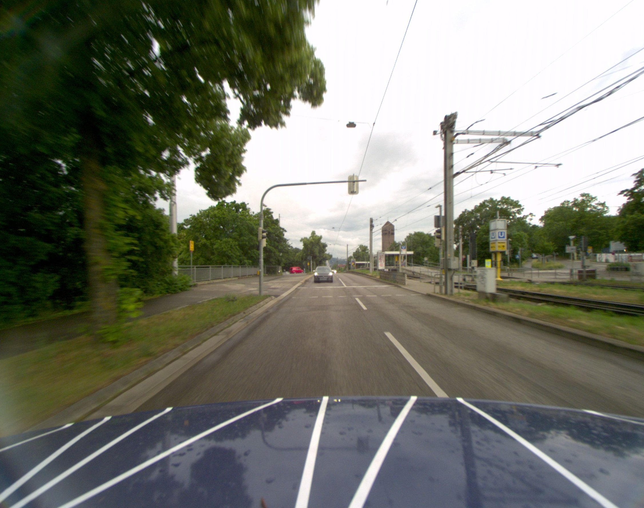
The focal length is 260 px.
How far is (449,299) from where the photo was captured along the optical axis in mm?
10172

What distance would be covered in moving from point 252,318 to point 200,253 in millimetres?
30698

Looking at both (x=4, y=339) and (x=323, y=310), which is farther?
(x=323, y=310)

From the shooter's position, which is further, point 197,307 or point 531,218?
point 531,218

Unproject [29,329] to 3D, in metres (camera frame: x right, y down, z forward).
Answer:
(-7.74, 2.02, 6.95)

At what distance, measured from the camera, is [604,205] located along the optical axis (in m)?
71.9

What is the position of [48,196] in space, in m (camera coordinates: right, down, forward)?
(-6.86, -1.42, 6.74)

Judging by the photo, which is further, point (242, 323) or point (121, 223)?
point (242, 323)

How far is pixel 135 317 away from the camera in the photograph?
4695 mm

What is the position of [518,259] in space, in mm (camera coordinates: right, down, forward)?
(40845, 1186, 53398)

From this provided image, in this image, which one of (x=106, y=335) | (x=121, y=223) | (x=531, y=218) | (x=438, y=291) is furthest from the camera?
(x=531, y=218)

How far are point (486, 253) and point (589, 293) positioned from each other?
1804 inches

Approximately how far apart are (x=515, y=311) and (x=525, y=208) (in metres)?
61.0

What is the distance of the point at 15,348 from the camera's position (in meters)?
5.22

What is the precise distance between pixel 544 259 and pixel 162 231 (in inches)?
2600

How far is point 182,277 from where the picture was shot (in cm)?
1481

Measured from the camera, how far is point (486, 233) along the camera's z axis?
57790 millimetres

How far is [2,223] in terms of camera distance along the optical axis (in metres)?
6.84

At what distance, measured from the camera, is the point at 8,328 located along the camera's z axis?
691cm

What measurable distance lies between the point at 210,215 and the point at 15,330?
29474 millimetres

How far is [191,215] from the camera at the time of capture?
125 feet

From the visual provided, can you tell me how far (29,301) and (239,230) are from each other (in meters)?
28.0

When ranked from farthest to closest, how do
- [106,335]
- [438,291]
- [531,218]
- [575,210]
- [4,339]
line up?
[575,210] > [531,218] > [438,291] > [4,339] > [106,335]
